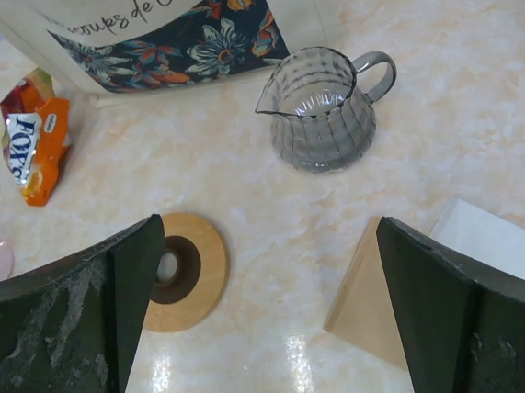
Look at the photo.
> whats the distance gripper tips -> the handle
Tell me briefly.
I estimate 22.4 centimetres.
